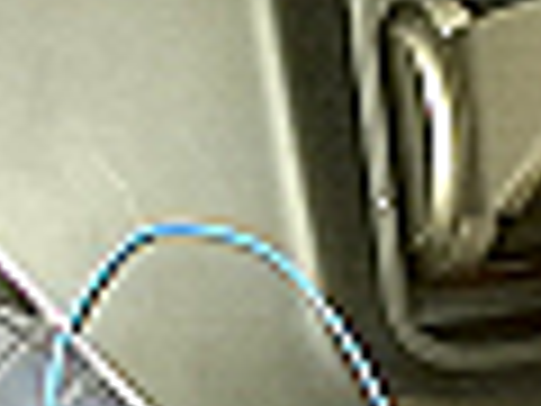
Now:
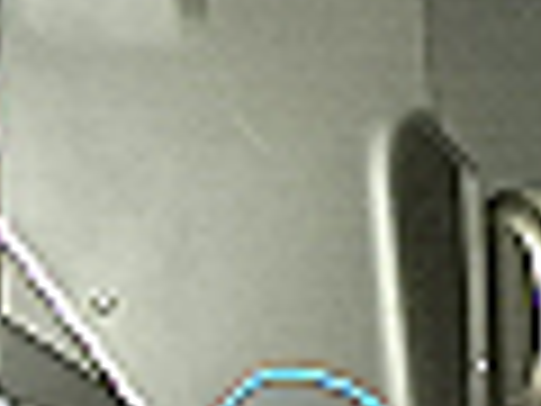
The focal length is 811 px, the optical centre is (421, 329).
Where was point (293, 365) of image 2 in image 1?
[181, 219]
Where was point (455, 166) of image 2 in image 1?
out of view
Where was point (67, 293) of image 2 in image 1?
out of view
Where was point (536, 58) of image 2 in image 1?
out of view
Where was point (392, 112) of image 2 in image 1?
out of view
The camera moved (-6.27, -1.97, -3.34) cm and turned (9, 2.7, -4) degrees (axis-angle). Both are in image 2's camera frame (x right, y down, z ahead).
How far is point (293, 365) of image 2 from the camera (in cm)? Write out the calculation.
Same point in image 1: (181, 219)
Lens distortion: small
With the camera's turn undone = (181, 219) rotated by (-9, -2.7, 4) degrees = (145, 328)
Shift in x = 145 - 293 = -148 px
Pixels from centre = 145 - 421 = -276 px
Depth = (focal length · move right - pixels from centre · move ahead) / shift = (811 · (-6.27) - (-276) · (-3.34)) / (-148) = (-5084.97 - 921.84) / (-148) = -6006.81 / (-148) = 40.6 cm
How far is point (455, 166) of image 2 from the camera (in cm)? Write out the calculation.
Same point in image 1: out of view, so can't triangulate
Depth by eye ≈ 41.6 cm
